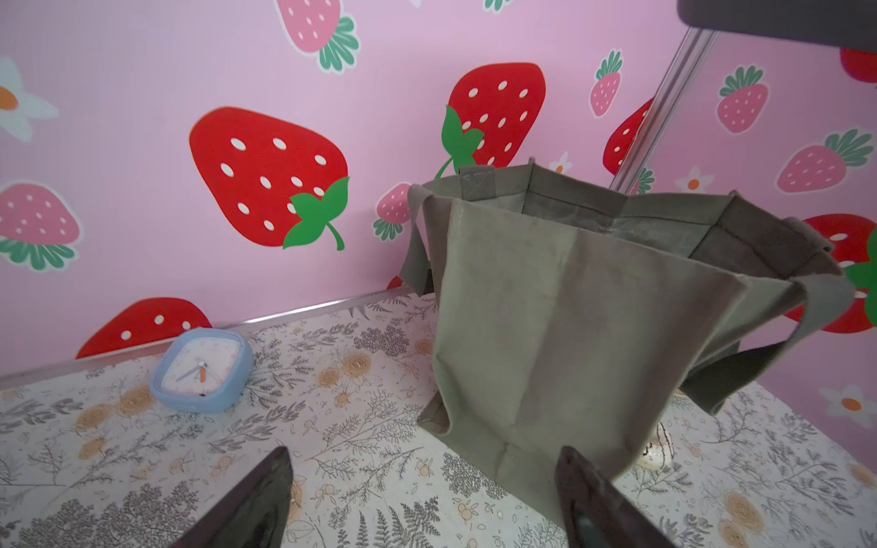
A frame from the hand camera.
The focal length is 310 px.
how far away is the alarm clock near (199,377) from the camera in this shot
approximately 368 millimetres
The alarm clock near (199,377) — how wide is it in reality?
approximately 105 millimetres
